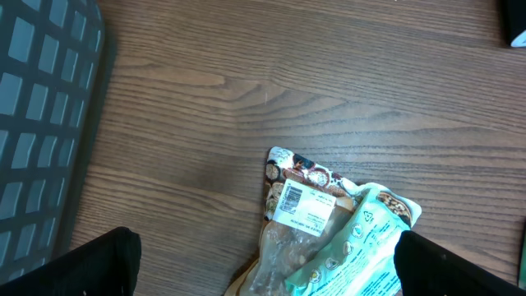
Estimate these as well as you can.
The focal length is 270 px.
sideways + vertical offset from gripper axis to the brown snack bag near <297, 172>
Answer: Shift 0.031 meters right and 0.059 meters down.
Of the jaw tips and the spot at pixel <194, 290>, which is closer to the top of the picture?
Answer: The jaw tips are nearer the top of the picture than the spot at pixel <194, 290>.
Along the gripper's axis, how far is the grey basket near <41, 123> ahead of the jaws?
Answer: 0.114 meters forward.
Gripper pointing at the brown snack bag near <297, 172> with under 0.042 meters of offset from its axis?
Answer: nope
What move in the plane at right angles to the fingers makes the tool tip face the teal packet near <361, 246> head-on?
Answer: Jog 0.082 meters right and 0.101 meters down.
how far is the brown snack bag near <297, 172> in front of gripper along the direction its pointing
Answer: Roughly 0.146 meters.
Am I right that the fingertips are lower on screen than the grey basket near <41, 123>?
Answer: Yep.
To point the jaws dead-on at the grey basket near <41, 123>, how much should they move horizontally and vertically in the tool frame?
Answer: Translate 0.166 meters left and 0.002 meters up.
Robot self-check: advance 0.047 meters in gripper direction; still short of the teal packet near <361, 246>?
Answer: yep
